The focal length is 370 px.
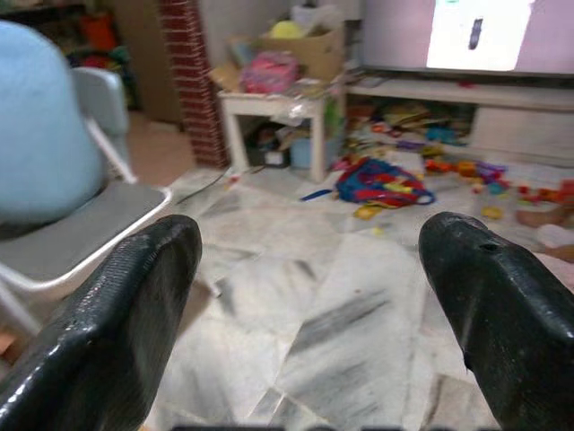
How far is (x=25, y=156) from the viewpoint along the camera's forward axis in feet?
2.726

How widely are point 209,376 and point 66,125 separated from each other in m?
0.720

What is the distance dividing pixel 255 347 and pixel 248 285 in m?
0.226

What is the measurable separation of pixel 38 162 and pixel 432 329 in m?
1.090

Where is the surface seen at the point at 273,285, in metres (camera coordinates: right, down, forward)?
(-0.051, 0.222, 1.172)

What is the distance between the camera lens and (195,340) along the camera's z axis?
102.6 centimetres

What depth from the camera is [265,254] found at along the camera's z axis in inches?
50.45

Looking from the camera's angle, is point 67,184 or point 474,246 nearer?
point 474,246

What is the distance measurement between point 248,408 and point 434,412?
43.6 cm

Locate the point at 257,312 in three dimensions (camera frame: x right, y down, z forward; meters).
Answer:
(-0.096, 0.288, 1.093)

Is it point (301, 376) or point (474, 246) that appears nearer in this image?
point (474, 246)

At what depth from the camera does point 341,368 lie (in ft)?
3.086

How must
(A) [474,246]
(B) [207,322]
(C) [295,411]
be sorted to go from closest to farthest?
(A) [474,246], (C) [295,411], (B) [207,322]

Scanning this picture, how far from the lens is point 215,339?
3.362ft

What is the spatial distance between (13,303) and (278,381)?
0.635 metres

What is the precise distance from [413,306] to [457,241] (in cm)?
108.2

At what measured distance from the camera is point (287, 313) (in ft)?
3.549

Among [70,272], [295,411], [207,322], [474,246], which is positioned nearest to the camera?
[474,246]

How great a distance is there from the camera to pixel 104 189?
0.955 meters

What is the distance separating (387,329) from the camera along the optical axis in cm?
102.4

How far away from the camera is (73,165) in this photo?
890 millimetres

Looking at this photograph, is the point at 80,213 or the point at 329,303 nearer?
the point at 80,213

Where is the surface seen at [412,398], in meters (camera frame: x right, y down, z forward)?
(0.293, 0.438, 0.875)
